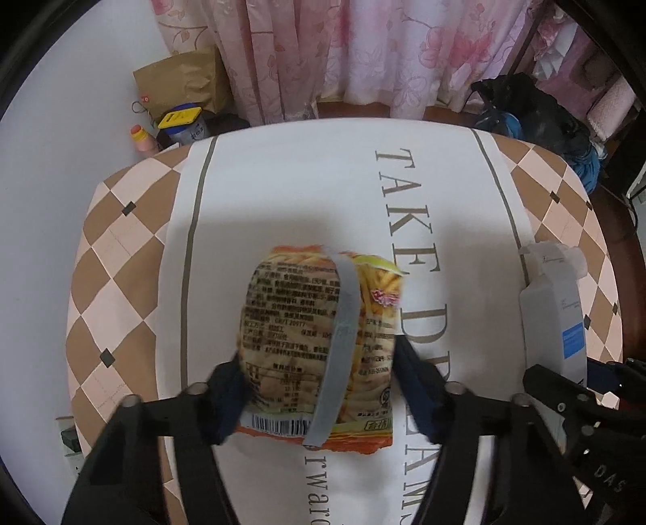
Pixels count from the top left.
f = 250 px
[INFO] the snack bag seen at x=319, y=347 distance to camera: 3.4 inches
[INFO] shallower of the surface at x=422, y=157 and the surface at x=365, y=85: the surface at x=422, y=157
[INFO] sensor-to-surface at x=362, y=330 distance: 3.6 inches
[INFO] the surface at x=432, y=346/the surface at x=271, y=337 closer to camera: the surface at x=271, y=337
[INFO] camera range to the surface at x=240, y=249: 5.2 inches
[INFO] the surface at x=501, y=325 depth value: 4.6 inches
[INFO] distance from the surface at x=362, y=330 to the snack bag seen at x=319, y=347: 0.7 inches
